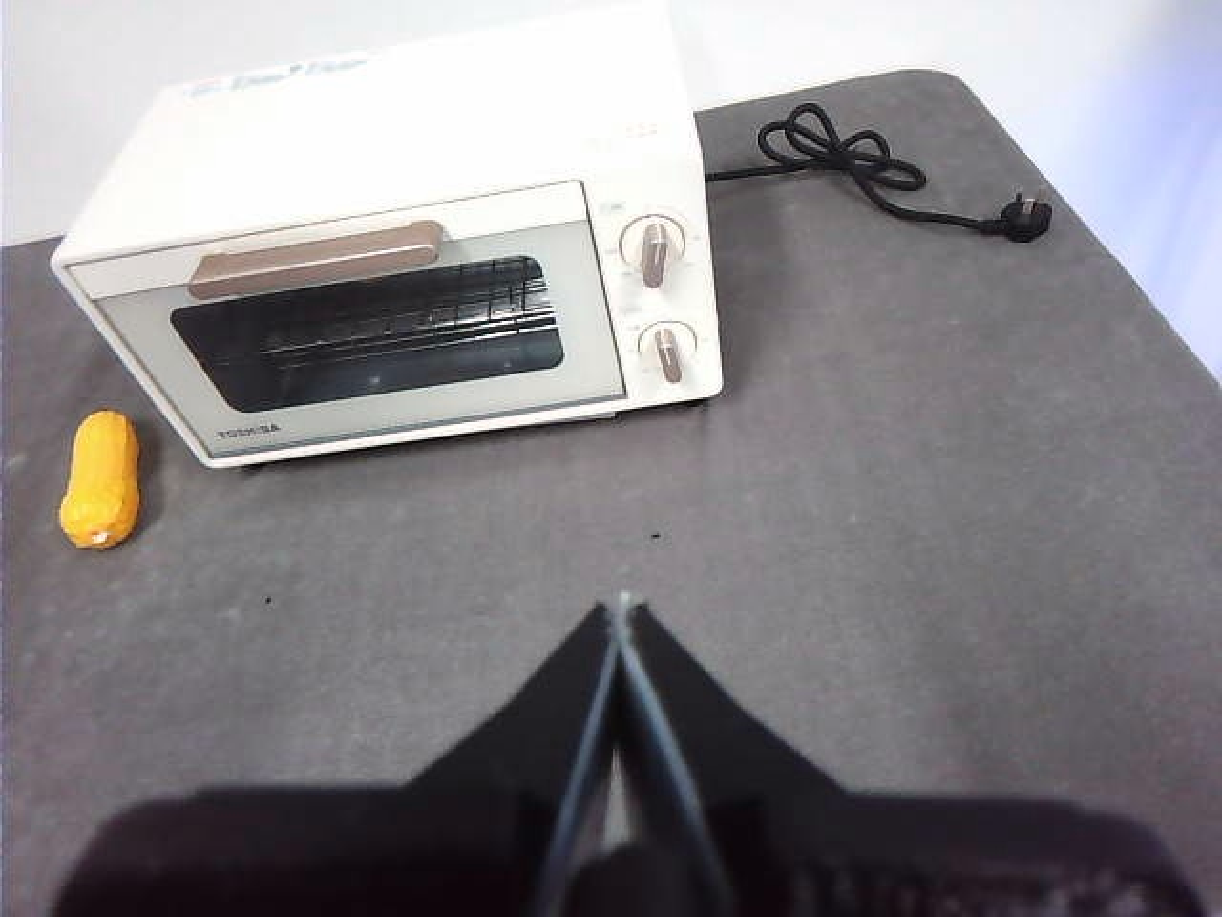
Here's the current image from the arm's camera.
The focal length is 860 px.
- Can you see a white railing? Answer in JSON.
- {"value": false}
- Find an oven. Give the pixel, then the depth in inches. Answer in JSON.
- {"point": [382, 94], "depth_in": 21.2}
